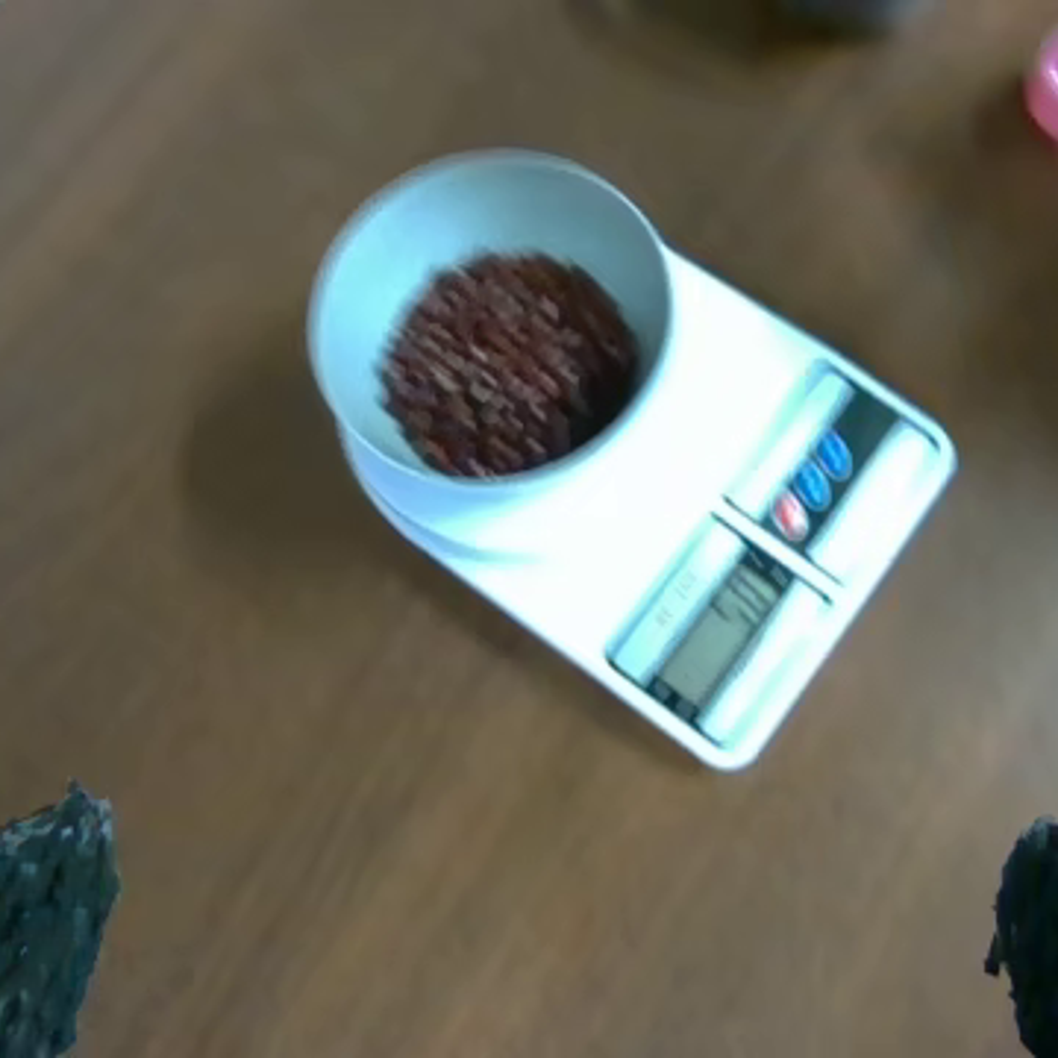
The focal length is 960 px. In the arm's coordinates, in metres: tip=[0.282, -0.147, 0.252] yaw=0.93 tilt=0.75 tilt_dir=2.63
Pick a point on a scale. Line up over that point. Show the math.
Scale: pixel (692, 568)
Where the gripper would land: (657, 824)
Error right in the picture ≈ 0.016 m
Error up in the picture ≈ 0.089 m
Picture right, in the arm's axes = (cos(yaw), sin(yaw)) = (cos(0.93), sin(0.93)) = (0.598, 0.802)
Picture up, in the arm's axes = (-sin(yaw), cos(yaw)) = (-0.802, 0.598)
Move = error right × picture right + error up × picture up = 0.016 × (0.598, 0.802) + 0.089 × (-0.802, 0.598) = (-0.062, 0.066) m
Target = tip + move = (0.282, -0.147) + (-0.062, 0.066) = (0.220, -0.081) m
Length of the move = √((-0.062)² + 0.066²) = 0.091 m
Lined up already (within 0.02 m)? 0.091 ≥ 0.02, so no
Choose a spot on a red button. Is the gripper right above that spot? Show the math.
Red button: pixel (789, 512)
Where the gripper would land: (657, 824)
Error right in the picture ≈ 0.051 m
Error up in the picture ≈ 0.110 m
Picture right, in the arm's axes = (cos(yaw), sin(yaw)) = (cos(0.93), sin(0.93)) = (0.598, 0.802)
Picture up, in the arm's axes = (-sin(yaw), cos(yaw)) = (-0.802, 0.598)
Move = error right × picture right + error up × picture up = 0.051 × (0.598, 0.802) + 0.110 × (-0.802, 0.598) = (-0.058, 0.107) m
Target = tip + move = (0.282, -0.147) + (-0.058, 0.107) = (0.224, -0.040) m
Length of the move = √((-0.058)² + 0.107²) = 0.122 m
Lined up (within 0.02 m)? 0.122 ≥ 0.02, so no
